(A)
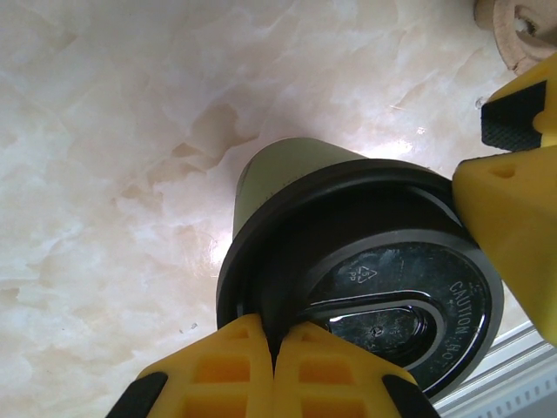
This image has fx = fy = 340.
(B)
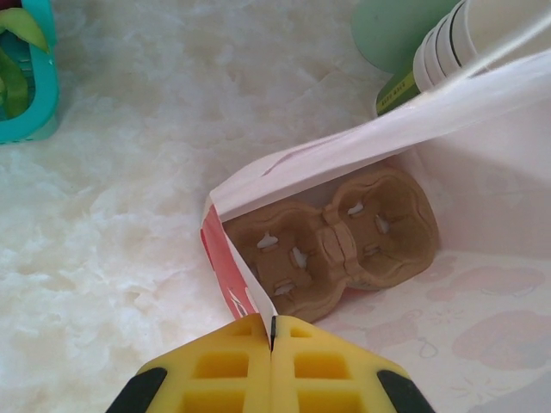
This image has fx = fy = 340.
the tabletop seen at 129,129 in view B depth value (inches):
13
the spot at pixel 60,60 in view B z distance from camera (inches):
13
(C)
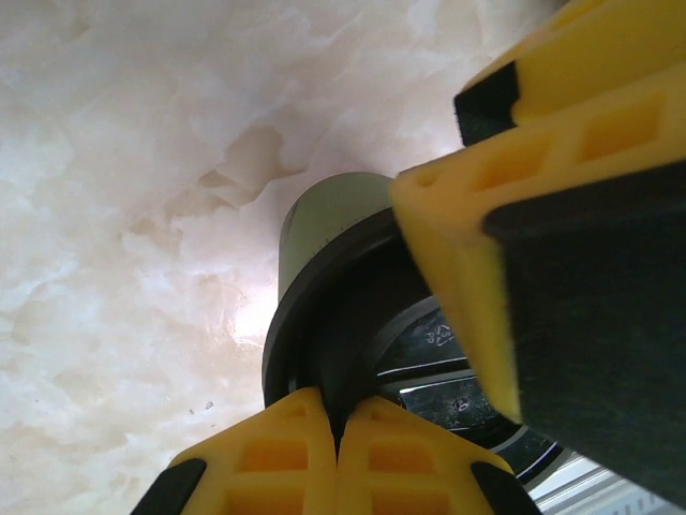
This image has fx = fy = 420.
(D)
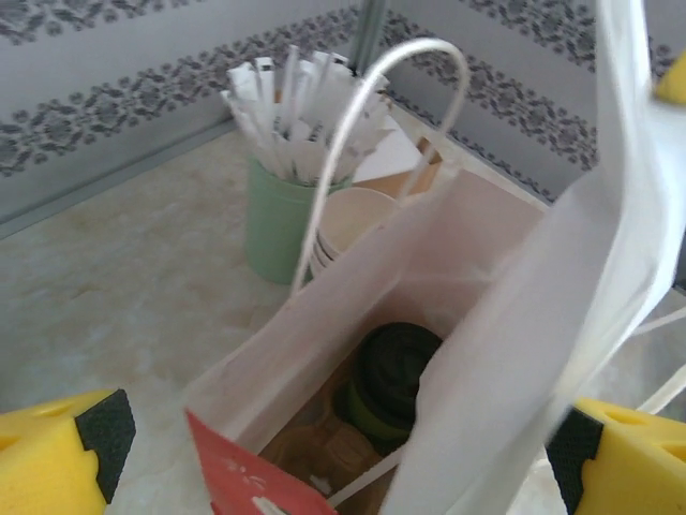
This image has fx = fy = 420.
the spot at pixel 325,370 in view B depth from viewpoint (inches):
3
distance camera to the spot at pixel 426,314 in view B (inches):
9
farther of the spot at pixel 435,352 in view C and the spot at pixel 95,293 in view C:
spot at pixel 95,293 in view C
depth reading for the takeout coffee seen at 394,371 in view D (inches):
13
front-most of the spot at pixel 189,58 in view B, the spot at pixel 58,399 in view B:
spot at pixel 58,399 in view B
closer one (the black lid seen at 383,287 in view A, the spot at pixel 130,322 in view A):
black lid seen at 383,287 in view A
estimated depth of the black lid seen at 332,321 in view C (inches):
3
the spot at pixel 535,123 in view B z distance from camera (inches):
8
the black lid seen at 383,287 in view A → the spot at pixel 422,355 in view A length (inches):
1
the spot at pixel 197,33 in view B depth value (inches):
14
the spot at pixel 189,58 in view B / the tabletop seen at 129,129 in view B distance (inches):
4
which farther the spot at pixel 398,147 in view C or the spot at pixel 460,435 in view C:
spot at pixel 398,147 in view C
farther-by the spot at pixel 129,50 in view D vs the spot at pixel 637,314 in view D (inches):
16
